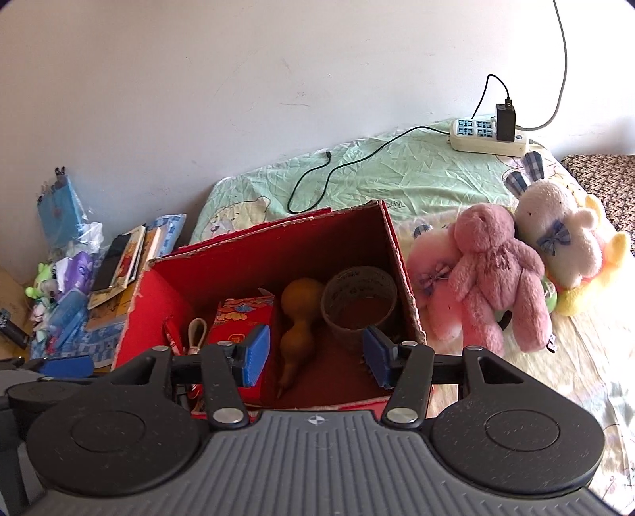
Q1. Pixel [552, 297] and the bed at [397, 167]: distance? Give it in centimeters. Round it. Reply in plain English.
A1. Looks like 39 centimeters.

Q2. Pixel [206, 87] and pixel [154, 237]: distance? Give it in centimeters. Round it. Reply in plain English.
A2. Looks like 37 centimeters.

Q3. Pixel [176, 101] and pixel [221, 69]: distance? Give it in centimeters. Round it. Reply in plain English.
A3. Looks like 13 centimeters.

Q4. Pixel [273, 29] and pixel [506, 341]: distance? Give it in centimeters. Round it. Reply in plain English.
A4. Looks like 65 centimeters.

